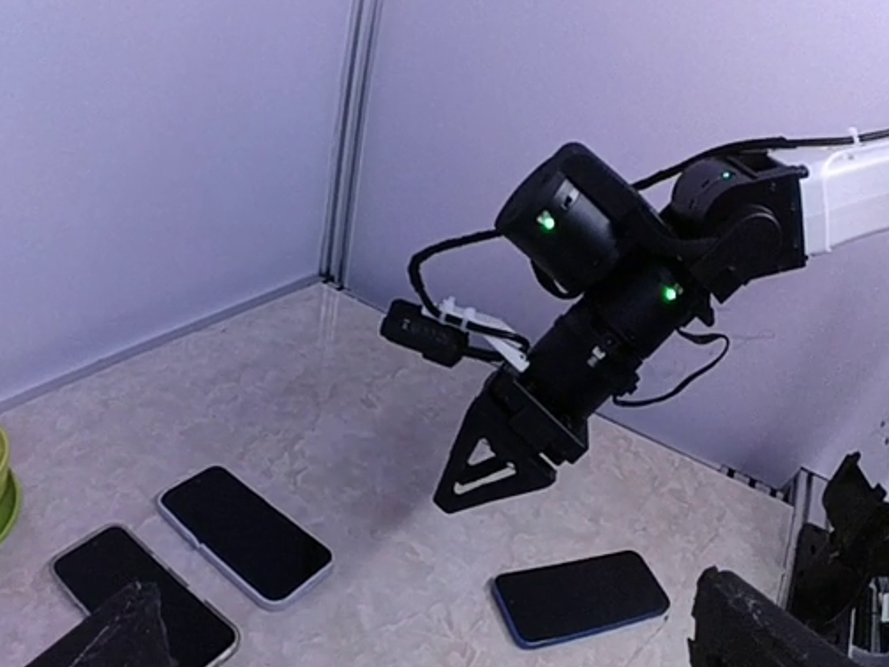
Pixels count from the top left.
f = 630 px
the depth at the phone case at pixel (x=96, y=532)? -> 429 mm
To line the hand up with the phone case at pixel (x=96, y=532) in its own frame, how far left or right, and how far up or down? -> 259 mm to the left, 259 mm down
